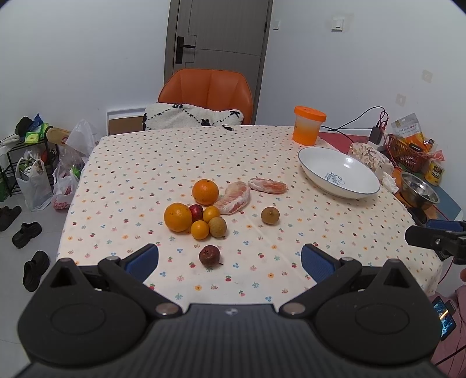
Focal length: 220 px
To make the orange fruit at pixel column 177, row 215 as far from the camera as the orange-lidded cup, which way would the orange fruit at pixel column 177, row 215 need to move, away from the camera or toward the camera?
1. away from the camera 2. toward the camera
1.
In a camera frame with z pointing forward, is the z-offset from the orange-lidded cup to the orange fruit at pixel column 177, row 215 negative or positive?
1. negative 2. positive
1.
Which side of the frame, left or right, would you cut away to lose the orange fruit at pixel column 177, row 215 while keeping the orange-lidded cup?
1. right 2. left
2.
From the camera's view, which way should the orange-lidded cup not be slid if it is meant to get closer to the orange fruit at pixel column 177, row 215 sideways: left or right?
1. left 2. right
2.
